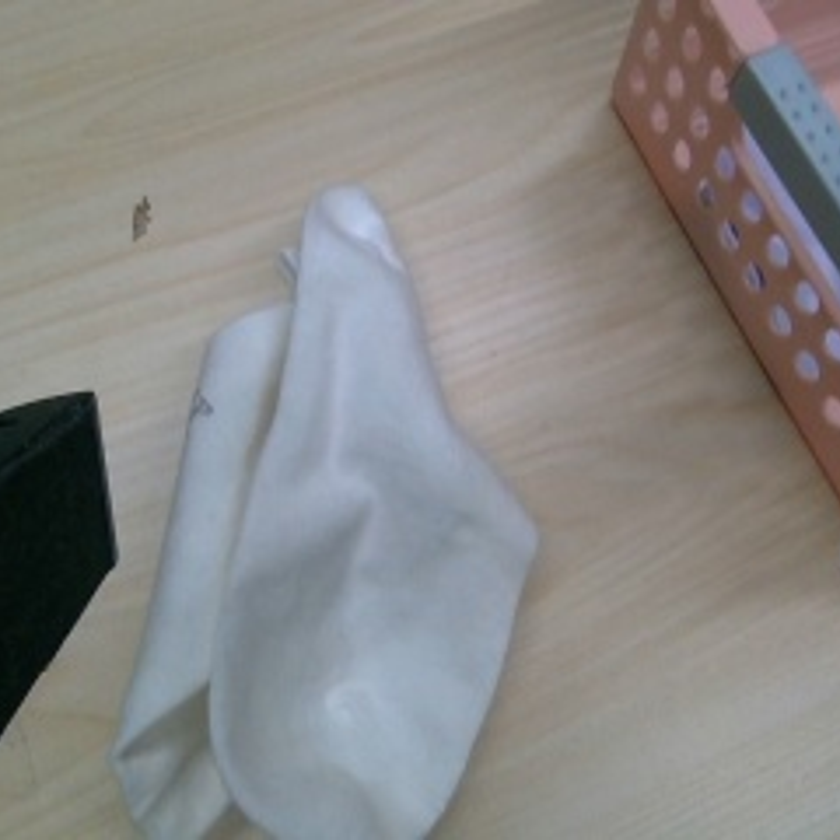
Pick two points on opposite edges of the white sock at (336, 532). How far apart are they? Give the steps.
True span ≈ 9.1 cm
Edges: (178, 497), (526, 576)
Span in pixels = √((526 - 178)² + (576 - 497)²) = 357 px
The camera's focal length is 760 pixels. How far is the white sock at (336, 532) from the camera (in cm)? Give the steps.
Distance = focal length × true span / span in pixels = 760 × 9.1 / 357 = 19.4 cm
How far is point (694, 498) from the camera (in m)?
0.226
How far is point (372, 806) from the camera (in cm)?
18.2
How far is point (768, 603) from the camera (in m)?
0.218
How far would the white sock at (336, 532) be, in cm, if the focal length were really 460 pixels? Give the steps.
Distance = focal length × true span / span in pixels = 460 × 9.1 / 357 = 11.7 cm
